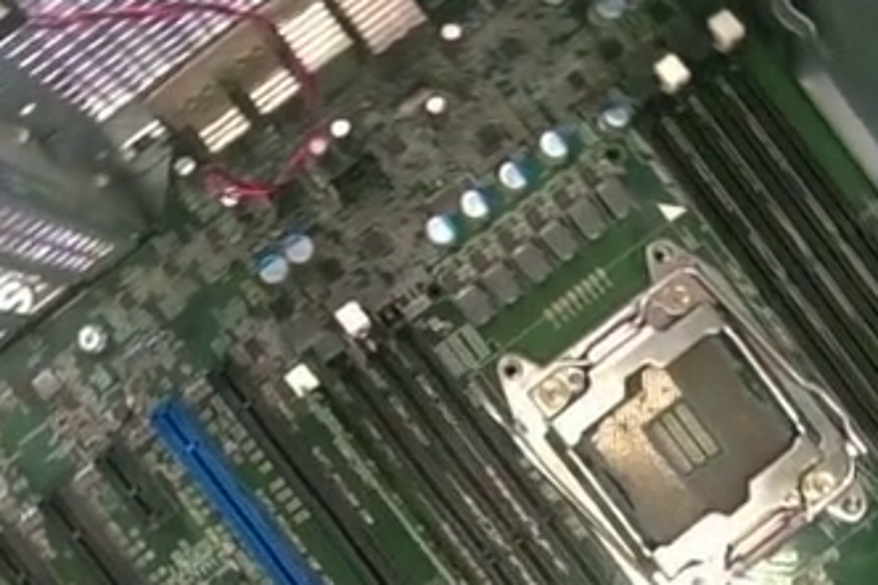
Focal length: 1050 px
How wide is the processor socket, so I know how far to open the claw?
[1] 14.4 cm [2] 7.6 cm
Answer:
[2]
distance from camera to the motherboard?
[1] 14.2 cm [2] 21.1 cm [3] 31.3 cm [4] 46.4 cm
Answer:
[3]
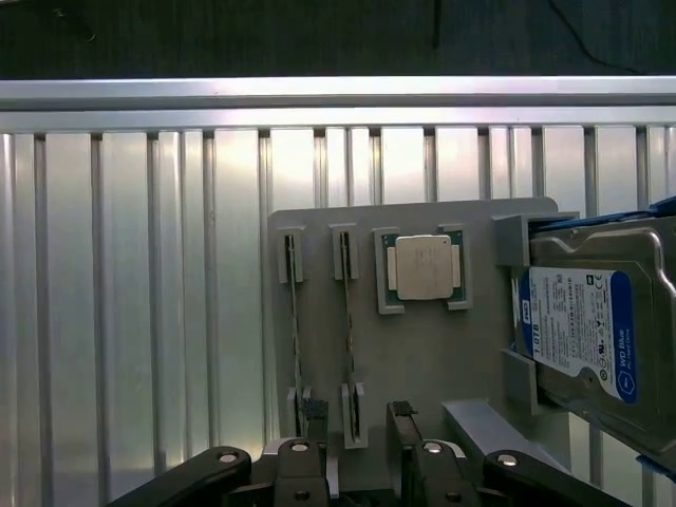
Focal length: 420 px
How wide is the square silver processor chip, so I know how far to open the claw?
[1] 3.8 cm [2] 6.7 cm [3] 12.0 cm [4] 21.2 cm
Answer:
[1]
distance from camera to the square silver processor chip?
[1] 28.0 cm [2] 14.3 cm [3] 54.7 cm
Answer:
[1]
